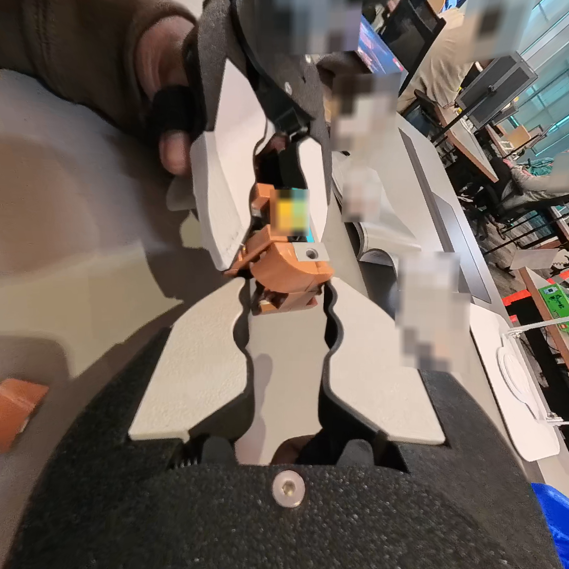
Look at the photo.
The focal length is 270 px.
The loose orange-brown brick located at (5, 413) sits 108 millimetres from the camera.
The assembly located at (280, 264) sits 113 millimetres from the camera.
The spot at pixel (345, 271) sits 300 millimetres from the camera.
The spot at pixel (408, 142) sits 663 millimetres from the camera.
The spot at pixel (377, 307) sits 105 millimetres from the camera.
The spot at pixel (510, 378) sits 394 millimetres from the camera.
